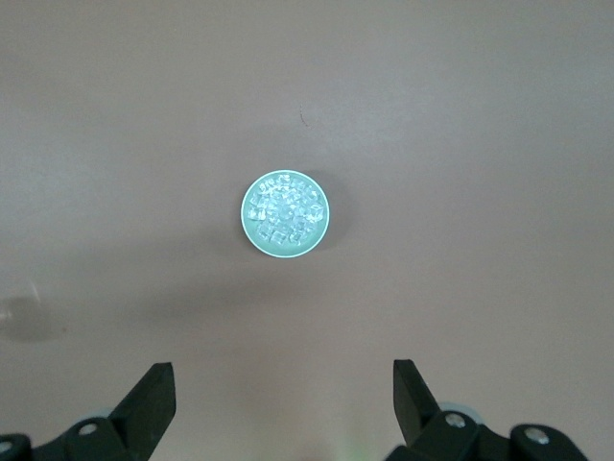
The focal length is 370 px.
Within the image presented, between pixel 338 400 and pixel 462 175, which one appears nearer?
pixel 462 175

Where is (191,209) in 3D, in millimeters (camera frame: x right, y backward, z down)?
(-196, -617, -37)

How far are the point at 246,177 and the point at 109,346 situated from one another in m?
0.387

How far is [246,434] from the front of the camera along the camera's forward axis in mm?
687

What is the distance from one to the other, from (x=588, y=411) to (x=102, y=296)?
913mm

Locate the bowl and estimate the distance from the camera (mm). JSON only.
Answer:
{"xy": [247, 230], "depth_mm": 576}

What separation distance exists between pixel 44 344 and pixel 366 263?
58.3 cm

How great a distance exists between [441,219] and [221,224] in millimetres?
371

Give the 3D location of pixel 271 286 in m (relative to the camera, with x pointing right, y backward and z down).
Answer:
(-0.066, -0.640, 0.094)

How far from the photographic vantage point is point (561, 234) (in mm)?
635

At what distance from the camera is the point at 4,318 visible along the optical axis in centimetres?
64.1

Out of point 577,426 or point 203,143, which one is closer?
point 203,143

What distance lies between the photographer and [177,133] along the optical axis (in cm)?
59.6

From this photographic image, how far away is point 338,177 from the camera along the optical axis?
61.2 centimetres

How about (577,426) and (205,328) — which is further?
(577,426)

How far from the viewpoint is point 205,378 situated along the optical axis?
0.666 meters

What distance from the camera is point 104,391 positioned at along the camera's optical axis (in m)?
0.667

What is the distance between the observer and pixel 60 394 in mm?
666
